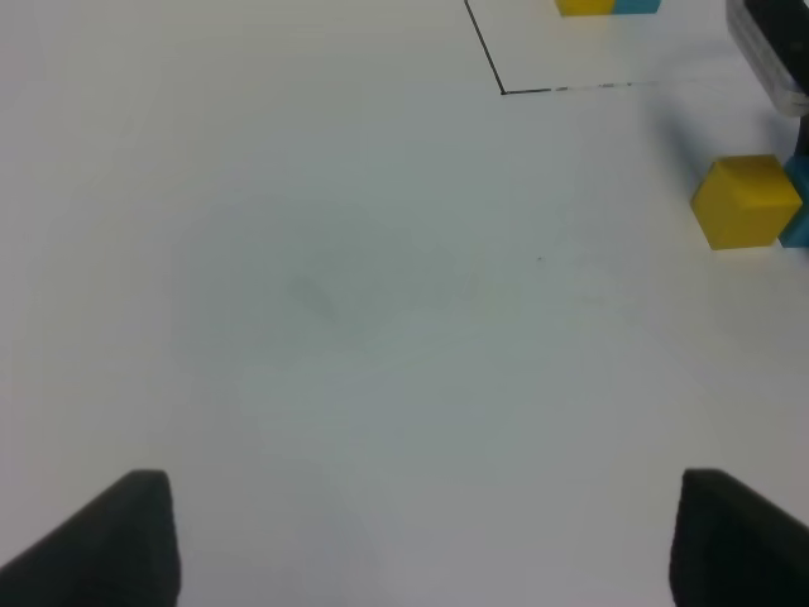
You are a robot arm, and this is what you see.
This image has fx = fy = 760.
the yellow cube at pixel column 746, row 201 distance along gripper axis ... 12.6 inches
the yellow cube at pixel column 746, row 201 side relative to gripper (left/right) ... right
